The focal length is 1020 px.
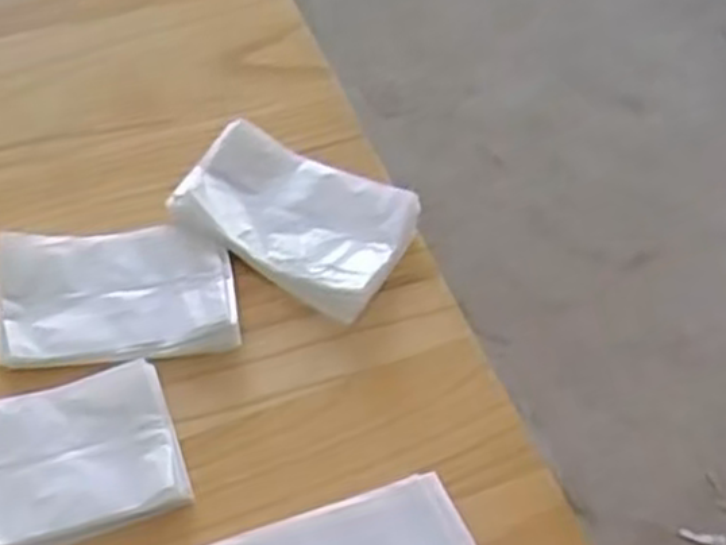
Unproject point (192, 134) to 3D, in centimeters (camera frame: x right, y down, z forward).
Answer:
(-10.6, -8.4, 63.6)

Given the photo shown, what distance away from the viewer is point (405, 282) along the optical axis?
23.74 inches

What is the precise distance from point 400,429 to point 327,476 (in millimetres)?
47

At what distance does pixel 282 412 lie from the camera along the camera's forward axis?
0.54 meters

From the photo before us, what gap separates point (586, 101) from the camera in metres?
1.45

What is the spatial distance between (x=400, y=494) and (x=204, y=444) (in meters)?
0.11

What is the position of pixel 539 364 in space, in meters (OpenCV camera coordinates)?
(0.187, 0.102, 1.129)

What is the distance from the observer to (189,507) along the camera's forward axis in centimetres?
50.6

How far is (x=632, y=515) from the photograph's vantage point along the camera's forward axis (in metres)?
1.04

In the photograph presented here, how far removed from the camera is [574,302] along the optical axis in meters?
1.15

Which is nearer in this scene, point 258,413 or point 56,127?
point 258,413

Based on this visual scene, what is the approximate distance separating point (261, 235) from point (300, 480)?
14.9 centimetres

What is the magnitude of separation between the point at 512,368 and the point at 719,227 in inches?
11.91

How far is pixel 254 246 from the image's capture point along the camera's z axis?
587 mm

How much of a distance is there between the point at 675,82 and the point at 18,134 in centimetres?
109.8

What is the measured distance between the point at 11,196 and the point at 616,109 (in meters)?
0.99

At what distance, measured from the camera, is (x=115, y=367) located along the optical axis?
0.53m

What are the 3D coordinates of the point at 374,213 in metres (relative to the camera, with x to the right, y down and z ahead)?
(0.005, -0.033, 0.606)

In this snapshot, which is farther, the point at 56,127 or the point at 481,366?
the point at 56,127

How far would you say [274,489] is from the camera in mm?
519
